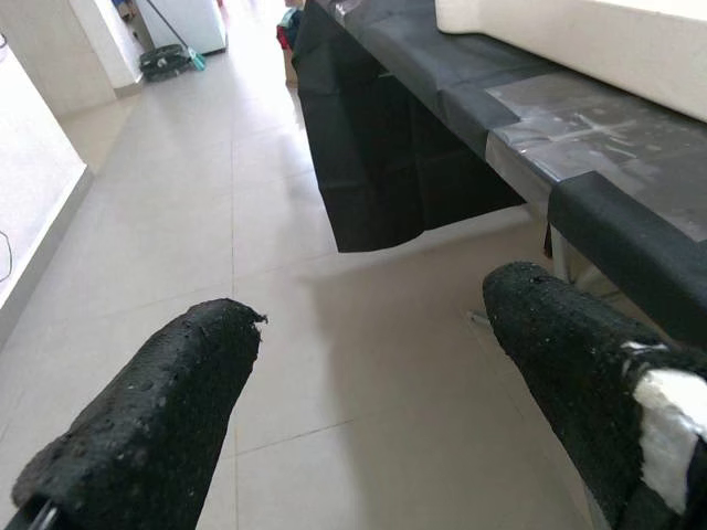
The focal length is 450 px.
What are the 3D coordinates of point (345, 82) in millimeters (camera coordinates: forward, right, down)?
(774, -28, -313)

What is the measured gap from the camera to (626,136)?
218mm

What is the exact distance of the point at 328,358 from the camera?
1.039 m

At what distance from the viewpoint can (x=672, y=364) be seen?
0.059 m

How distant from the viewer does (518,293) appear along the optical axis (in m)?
0.089

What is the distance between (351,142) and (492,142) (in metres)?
0.629

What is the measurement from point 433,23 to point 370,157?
0.471 metres

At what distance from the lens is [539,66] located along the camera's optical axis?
29.6 centimetres

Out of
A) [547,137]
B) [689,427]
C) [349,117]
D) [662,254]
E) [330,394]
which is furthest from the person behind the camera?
[330,394]

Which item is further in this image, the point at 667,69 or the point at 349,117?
the point at 349,117

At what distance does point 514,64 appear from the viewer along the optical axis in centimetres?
30.6

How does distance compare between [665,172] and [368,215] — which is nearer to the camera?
[665,172]

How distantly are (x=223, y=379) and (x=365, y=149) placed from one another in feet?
2.664

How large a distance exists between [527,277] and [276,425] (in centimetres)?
92.7

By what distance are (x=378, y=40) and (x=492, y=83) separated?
173 mm

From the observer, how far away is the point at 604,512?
7.0cm

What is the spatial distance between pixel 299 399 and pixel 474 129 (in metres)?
0.820

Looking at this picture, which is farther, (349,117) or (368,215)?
(368,215)

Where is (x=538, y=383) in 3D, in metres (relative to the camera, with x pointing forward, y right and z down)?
(0.084, 0.033, 0.022)

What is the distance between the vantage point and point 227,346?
8.6cm

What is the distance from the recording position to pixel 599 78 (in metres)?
0.261

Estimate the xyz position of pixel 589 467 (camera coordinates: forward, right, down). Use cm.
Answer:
(7.1, 3.6, 3.2)

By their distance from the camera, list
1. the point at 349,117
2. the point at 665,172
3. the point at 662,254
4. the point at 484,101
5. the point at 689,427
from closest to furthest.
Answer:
1. the point at 689,427
2. the point at 662,254
3. the point at 665,172
4. the point at 484,101
5. the point at 349,117
